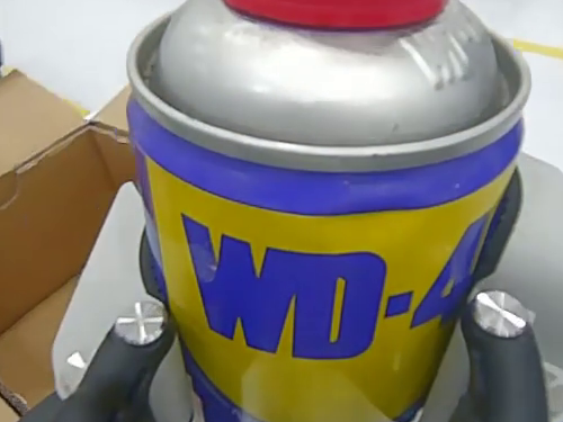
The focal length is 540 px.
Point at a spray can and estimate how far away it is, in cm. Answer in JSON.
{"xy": [328, 120], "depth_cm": 6.7}
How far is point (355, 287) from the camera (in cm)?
7.6
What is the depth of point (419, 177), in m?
0.069
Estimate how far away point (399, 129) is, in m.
0.068
